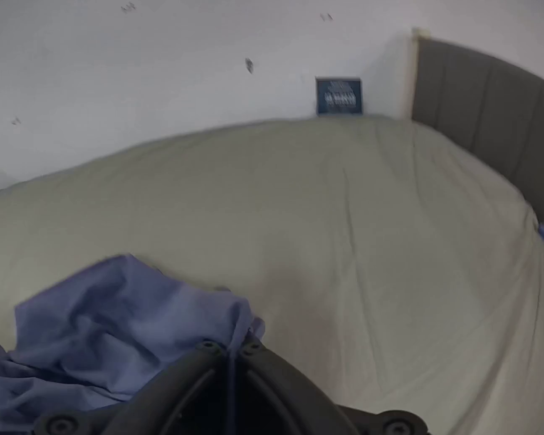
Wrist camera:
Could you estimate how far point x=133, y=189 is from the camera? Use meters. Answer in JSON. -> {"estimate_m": 0.474}
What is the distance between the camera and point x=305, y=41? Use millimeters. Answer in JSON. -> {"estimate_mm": 646}
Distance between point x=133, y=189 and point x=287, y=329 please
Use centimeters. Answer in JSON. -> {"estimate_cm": 44.5}
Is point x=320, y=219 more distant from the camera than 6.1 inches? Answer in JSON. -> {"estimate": true}
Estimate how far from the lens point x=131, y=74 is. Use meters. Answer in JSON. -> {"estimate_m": 0.596}
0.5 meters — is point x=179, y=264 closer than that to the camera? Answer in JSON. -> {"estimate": true}
